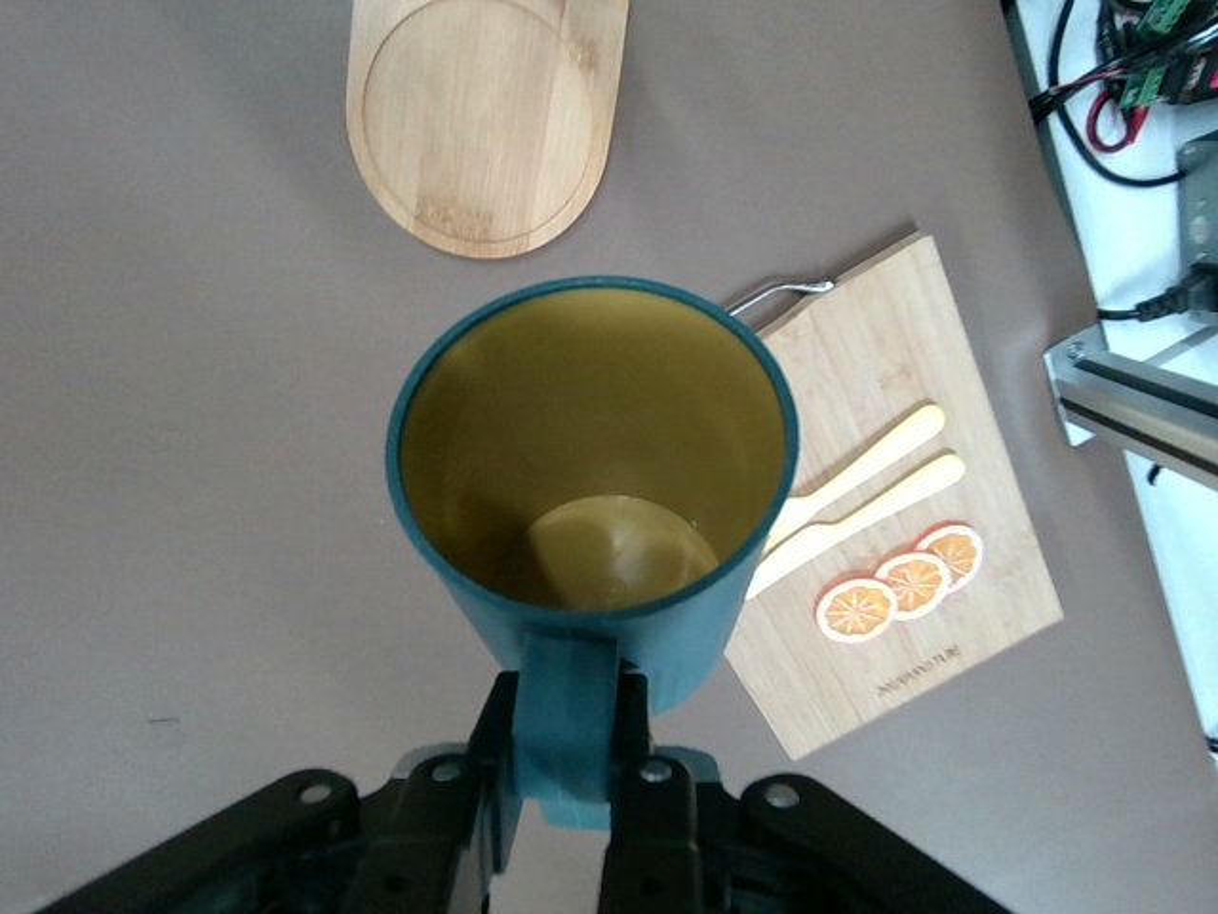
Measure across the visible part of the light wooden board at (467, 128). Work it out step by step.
Real size ~ 13.6 cm
Opposite edges: (349, 128), (609, 128)
Size in the image = 609 - 349 = 260 px
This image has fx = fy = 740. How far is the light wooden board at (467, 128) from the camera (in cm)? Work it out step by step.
Distance = focal length * real size / size in the image = 740 * 13.6 / 260 = 38.7 cm
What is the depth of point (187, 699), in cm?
50.3
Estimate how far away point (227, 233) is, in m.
0.398
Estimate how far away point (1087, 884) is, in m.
0.723
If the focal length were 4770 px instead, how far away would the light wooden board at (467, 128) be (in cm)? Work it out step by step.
Distance = focal length * real size / size in the image = 4770 * 13.6 / 260 = 249.5 cm
